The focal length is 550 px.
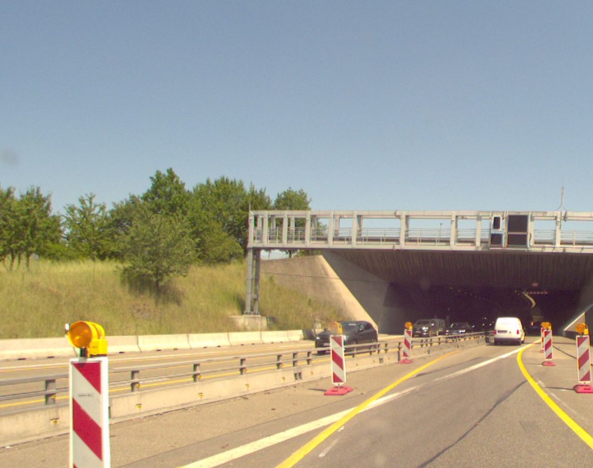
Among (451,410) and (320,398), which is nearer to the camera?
(451,410)

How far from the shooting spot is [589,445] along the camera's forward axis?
589 cm

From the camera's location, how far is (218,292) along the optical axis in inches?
1765

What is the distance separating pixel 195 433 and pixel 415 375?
8.63 meters

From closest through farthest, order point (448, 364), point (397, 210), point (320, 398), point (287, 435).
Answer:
point (287, 435)
point (320, 398)
point (448, 364)
point (397, 210)

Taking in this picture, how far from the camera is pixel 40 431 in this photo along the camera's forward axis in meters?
8.00

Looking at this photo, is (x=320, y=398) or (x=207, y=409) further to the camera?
(x=320, y=398)

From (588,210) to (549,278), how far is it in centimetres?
2232

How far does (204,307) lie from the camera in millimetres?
40673

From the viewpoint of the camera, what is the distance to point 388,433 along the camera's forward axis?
7.23m

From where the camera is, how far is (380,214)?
3983 cm

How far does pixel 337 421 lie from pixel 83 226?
40.2 meters

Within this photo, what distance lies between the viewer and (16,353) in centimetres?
2403

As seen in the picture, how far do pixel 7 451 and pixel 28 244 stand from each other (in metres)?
30.5

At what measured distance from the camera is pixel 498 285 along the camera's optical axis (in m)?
57.3

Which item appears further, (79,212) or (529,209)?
(79,212)

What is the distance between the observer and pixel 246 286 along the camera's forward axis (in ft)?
167

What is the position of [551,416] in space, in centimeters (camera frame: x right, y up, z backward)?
(406, -284, -790)

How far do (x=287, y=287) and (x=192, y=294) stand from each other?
15542 millimetres

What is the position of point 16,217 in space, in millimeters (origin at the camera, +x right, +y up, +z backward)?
(-14617, 541, -34947)

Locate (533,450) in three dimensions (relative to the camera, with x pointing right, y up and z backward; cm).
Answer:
(277, -249, -580)

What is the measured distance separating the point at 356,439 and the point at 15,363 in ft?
63.6

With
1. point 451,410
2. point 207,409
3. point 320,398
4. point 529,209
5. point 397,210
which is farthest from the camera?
point 397,210
